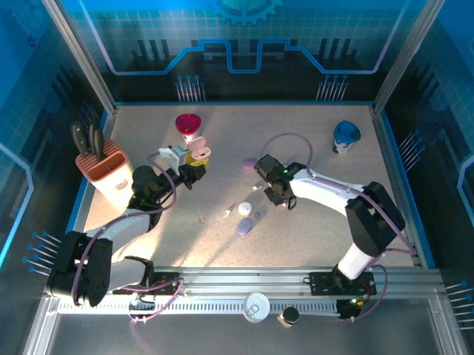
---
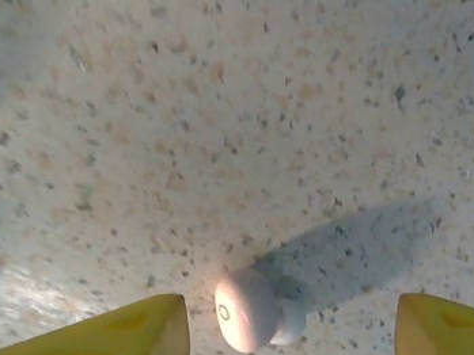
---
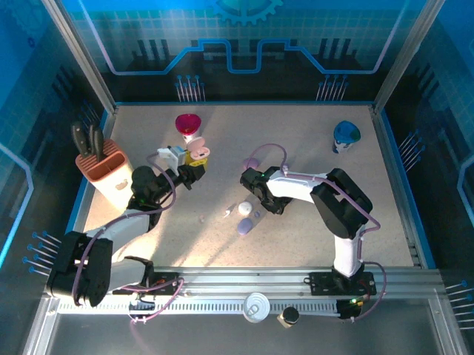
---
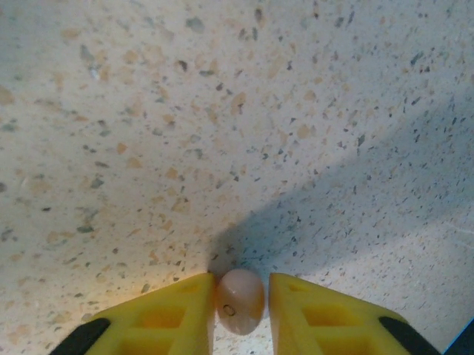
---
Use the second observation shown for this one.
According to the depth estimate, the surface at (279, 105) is five inches from the camera.
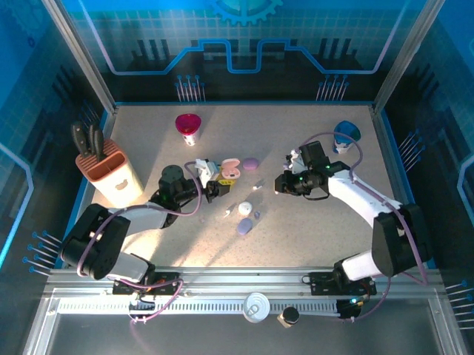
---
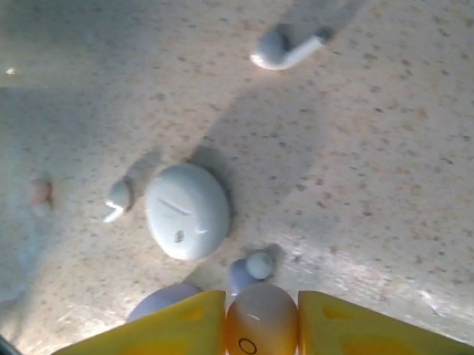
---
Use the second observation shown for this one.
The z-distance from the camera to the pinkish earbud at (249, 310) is five inches.
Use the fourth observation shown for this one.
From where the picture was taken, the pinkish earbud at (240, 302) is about three inches away.
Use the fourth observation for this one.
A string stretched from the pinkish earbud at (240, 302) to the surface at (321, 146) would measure two inches.
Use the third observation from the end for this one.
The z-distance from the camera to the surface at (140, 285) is three inches.
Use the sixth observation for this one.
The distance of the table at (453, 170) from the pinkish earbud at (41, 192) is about eleven inches.
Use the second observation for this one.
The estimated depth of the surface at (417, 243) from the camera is six inches.
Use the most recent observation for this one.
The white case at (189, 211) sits eight inches from the camera.
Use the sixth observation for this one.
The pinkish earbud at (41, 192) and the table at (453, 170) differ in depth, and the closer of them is the table.
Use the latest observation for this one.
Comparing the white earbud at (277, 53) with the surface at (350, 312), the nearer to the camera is the surface at (350, 312).
